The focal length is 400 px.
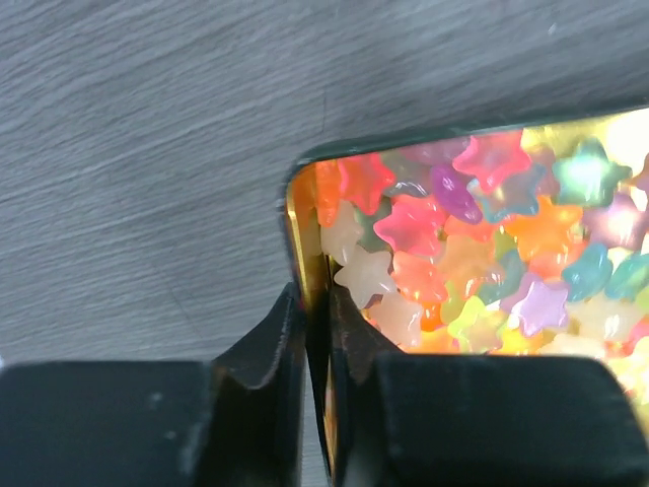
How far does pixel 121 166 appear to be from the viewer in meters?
0.16

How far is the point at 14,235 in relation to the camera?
18.0cm

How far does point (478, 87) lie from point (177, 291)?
14.1 centimetres

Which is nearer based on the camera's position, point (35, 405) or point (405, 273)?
point (35, 405)

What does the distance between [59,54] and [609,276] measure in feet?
0.72

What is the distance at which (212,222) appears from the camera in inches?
6.29

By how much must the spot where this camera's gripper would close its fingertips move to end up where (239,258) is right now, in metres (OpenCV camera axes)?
(-0.031, -0.013, 0.013)

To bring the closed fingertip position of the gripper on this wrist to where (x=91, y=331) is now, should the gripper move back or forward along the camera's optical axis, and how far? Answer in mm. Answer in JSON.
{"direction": "forward", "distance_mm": 38}

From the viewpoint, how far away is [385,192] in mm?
134

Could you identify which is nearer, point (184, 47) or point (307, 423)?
point (184, 47)

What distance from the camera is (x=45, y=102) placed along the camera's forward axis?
158mm

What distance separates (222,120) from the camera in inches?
5.78

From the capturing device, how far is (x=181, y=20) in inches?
5.47

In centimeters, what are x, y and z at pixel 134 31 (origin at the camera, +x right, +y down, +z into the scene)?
(-7.0, -7.8, 14.3)

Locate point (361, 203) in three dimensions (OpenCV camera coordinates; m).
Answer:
(0.012, -0.014, 0.136)

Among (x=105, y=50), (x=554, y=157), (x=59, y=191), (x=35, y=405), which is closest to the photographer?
(x=35, y=405)

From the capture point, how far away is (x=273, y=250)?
6.23 inches

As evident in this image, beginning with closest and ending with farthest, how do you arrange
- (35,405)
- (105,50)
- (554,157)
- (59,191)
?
(35,405), (554,157), (105,50), (59,191)

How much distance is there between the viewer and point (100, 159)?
161 millimetres

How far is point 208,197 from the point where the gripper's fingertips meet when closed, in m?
0.06

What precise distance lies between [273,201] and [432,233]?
6.0cm

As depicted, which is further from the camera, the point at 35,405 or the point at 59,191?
the point at 59,191

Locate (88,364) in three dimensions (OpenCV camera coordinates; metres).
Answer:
(-0.021, 0.010, 0.034)

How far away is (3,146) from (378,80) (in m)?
0.16

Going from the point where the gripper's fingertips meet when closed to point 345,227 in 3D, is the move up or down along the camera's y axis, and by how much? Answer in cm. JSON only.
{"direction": "up", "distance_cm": 2.4}

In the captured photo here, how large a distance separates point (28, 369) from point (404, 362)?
32 mm
